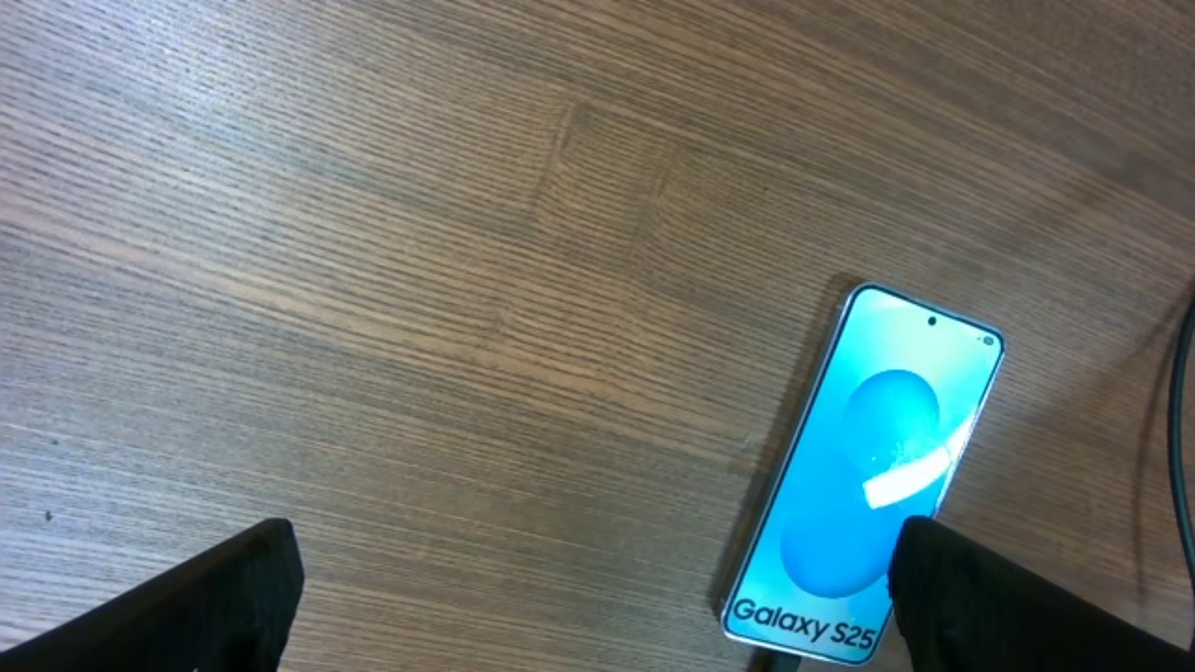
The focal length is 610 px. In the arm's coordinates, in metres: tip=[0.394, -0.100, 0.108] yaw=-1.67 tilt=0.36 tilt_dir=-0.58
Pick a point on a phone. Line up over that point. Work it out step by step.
Phone: pixel (915, 357)
Where the gripper would land: (537, 385)
Gap right in the picture ≈ 0.145 m
Gap up in the picture ≈ 0.007 m
Picture right, in the arm's axes = (cos(yaw), sin(yaw)) = (cos(-1.67), sin(-1.67)) = (-0.099, -0.995)
Picture up, in the arm's axes = (-sin(yaw), cos(yaw)) = (0.995, -0.099)
Move = gap right × picture right + gap up × picture up = 0.145 × (-0.099, -0.995) + 0.007 × (0.995, -0.099) = (-0.007, -0.145) m
Target = tip + move = (0.394, -0.100) + (-0.007, -0.145) = (0.387, -0.245) m
Length of the move = √((-0.007)² + (-0.145)²) = 0.145 m
Already lined up (within 0.02 m)? 0.145 ≥ 0.02, so no
